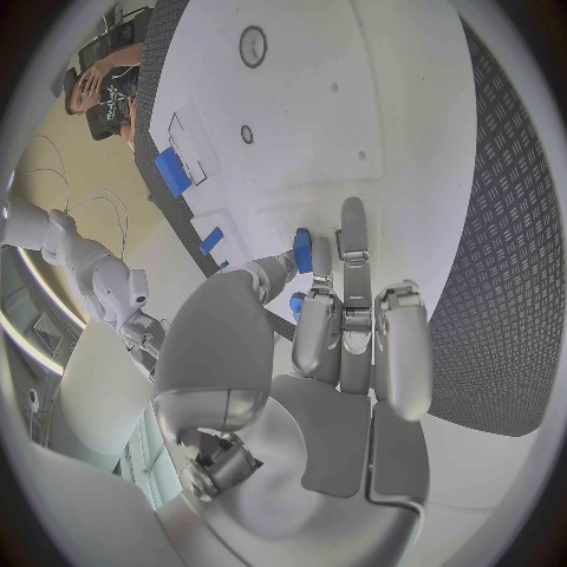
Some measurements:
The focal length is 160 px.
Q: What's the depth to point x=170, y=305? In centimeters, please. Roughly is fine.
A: Around 122 cm.
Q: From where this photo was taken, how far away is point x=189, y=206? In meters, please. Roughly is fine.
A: Around 0.27 m.
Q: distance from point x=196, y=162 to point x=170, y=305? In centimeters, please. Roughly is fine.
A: Around 145 cm.
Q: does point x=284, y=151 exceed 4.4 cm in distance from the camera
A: Yes.
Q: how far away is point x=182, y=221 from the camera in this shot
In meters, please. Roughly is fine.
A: Around 0.37 m.
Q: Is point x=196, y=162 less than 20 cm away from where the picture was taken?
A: Yes.
